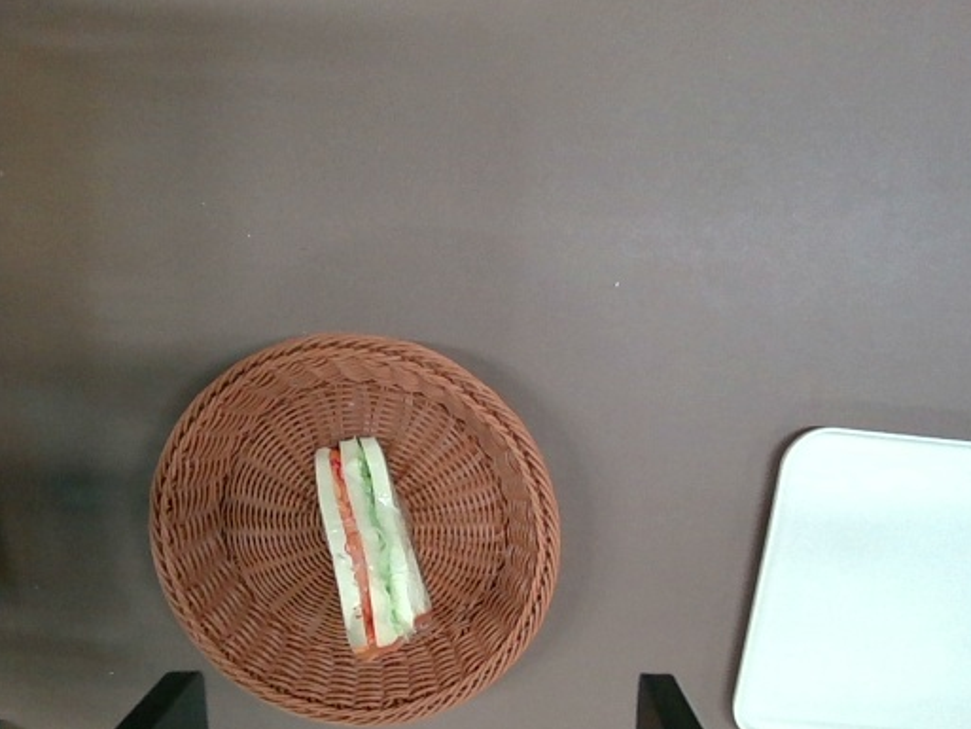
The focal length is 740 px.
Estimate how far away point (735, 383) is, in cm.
54.1
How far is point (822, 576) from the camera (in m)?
0.57
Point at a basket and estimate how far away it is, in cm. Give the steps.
Position in the image: (235, 523)
Edge pixels: (152, 517), (558, 542)
Span in the image = √((558 − 152)² + (542 − 517)²) = 407 px
Real span ≈ 28.9 cm
Depth = focal length × real span / span in the image = 740 × 28.9 / 407 = 52.5 cm
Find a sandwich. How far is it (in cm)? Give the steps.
Position in the image: (383, 591)
Edge pixels: (344, 442), (395, 646)
Span in the image = √((395 − 344)² + (646 − 442)²) = 210 px
Real span ≈ 14.7 cm
Depth = focal length × real span / span in the image = 740 × 14.7 / 210 = 51.8 cm
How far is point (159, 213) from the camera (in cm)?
52.7
